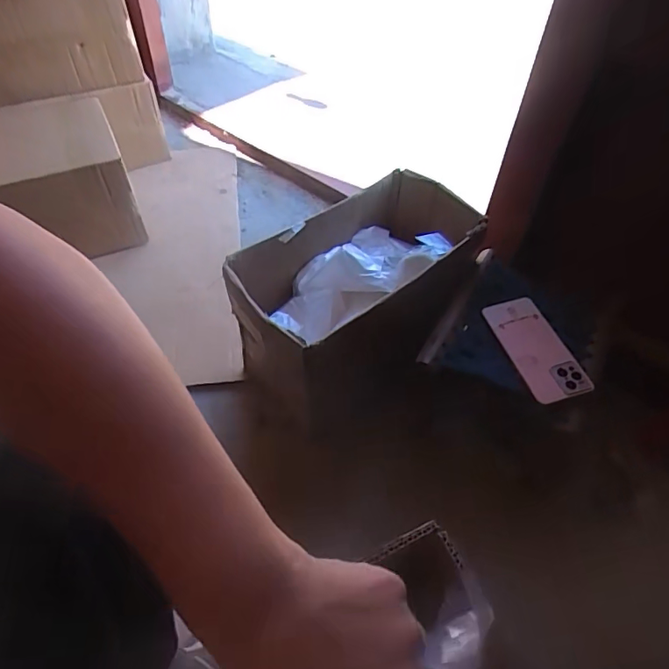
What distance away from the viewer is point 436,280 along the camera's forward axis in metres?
0.765

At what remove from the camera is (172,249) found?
1050 mm

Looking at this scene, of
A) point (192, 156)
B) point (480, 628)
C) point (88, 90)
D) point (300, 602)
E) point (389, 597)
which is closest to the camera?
point (300, 602)

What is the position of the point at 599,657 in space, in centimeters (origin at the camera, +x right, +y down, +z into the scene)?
(35.7, 43.5, 68.0)

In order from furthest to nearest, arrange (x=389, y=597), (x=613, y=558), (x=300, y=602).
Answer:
(x=613, y=558)
(x=389, y=597)
(x=300, y=602)

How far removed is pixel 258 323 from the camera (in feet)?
2.073

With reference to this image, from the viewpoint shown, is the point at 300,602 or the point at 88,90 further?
the point at 88,90

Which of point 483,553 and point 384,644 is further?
point 483,553

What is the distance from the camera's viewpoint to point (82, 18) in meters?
0.889

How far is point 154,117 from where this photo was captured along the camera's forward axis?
3.600 feet

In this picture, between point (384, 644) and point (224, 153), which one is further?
point (224, 153)

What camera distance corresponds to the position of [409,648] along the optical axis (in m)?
0.229

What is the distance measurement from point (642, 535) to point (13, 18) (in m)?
1.247

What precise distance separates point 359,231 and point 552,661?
0.676 m

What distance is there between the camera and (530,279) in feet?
2.593

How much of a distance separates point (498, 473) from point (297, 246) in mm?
445

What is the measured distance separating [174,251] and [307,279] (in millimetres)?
430

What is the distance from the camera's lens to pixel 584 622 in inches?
27.52

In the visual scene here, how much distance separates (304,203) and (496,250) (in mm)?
496

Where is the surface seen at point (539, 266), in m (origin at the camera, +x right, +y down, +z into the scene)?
(0.316, -0.106, 0.786)

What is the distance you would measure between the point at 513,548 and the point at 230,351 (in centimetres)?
54.3

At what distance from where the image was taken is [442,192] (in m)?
0.770

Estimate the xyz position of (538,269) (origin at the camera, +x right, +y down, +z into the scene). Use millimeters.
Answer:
(316, -101, 787)
